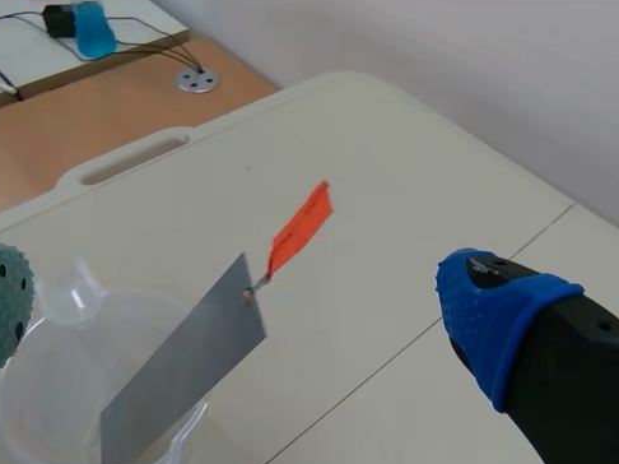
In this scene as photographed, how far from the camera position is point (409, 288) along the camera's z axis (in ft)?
1.224

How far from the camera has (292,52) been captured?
845 mm

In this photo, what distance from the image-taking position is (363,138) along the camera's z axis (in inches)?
18.99

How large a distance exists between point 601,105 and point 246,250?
1.340 ft

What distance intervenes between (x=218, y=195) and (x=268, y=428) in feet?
0.648

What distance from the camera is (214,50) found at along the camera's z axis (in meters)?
0.967

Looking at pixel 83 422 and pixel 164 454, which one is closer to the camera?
pixel 164 454

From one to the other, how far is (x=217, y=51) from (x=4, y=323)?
94.8 cm

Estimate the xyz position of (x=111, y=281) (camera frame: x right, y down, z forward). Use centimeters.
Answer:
(-14.2, 3.5, 34.9)

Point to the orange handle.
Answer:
[299,232]

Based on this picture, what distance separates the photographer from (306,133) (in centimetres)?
47.8

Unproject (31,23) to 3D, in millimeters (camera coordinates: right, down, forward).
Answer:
(-541, -406, 947)

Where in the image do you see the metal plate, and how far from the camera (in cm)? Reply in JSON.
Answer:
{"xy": [186, 377], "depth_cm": 21.9}

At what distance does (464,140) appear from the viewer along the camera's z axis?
49.5 cm

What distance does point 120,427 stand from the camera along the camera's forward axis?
256 mm

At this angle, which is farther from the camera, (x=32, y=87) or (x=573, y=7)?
(x=32, y=87)

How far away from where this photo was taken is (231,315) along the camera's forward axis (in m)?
0.207

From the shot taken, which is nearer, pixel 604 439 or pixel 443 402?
pixel 604 439

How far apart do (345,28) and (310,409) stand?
591 mm
